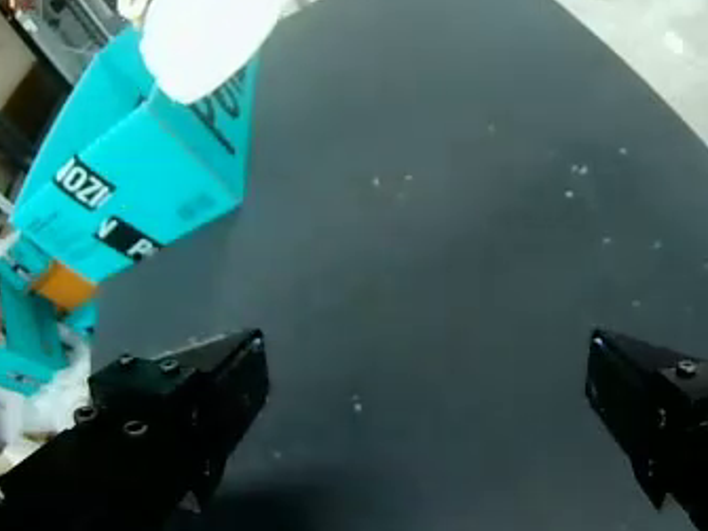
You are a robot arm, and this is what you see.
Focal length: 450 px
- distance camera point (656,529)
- 17.8 cm
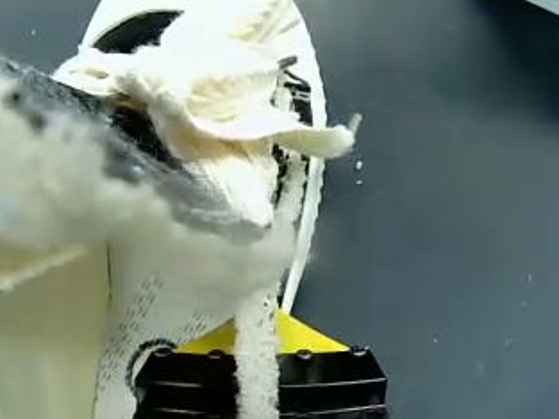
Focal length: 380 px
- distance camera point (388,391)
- 16.4 cm
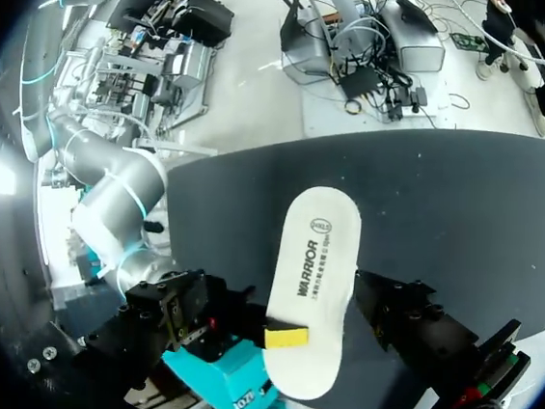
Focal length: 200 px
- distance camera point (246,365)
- 30.9 cm
